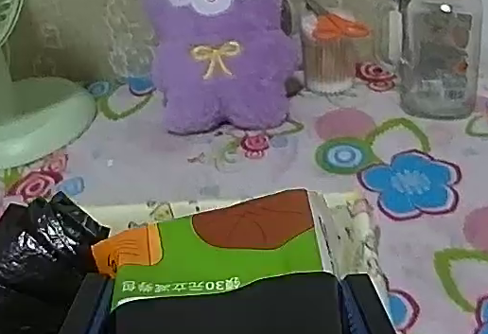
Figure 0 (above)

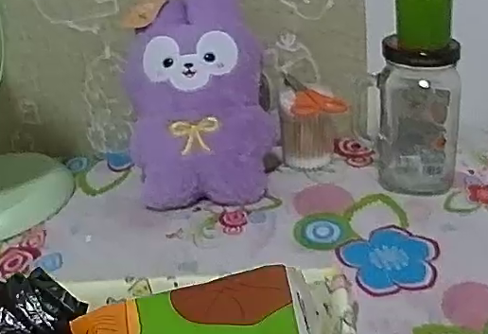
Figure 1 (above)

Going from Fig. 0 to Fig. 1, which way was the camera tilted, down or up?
up

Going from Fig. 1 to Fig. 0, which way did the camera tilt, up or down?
down

